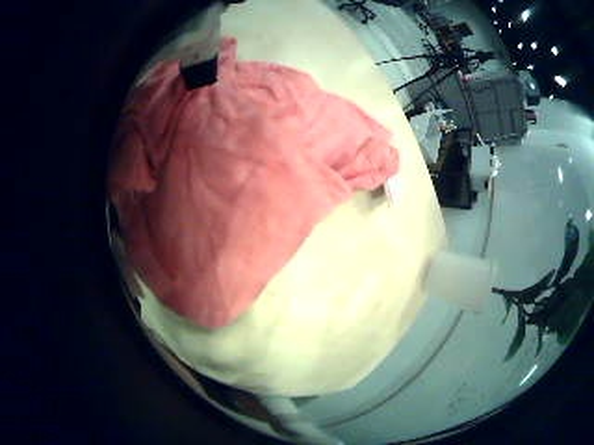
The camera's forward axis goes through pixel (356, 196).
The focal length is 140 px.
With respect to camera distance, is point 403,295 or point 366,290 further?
point 403,295

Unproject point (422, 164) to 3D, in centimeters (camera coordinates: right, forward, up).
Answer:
(15.9, 31.2, 7.7)

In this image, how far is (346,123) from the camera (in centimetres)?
15.2

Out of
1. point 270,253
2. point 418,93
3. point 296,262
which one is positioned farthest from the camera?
point 418,93

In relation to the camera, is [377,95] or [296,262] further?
[377,95]

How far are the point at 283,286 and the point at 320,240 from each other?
76 millimetres

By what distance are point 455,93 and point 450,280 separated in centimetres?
194.8

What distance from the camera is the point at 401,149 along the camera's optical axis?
0.259 m

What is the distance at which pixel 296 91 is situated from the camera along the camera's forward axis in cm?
11.4

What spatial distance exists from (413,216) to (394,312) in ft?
0.893

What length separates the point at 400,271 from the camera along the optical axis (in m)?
0.286

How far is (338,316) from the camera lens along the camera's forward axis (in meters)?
0.190

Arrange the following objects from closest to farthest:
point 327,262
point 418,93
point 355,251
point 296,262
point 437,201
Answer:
point 296,262
point 327,262
point 355,251
point 437,201
point 418,93

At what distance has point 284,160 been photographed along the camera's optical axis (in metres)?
0.094

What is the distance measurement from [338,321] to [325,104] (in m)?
0.331

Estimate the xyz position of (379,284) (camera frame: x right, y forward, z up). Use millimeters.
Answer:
(46, 246, -176)

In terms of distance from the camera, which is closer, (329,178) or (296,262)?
(329,178)

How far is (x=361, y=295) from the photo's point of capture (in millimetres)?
217

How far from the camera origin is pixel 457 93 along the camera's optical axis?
1170 mm

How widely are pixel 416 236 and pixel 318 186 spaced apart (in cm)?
29.4

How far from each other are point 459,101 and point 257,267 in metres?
2.138

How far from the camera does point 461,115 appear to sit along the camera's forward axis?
135.0cm

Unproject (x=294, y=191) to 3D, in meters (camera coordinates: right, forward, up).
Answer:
(-0.045, 0.095, 0.003)
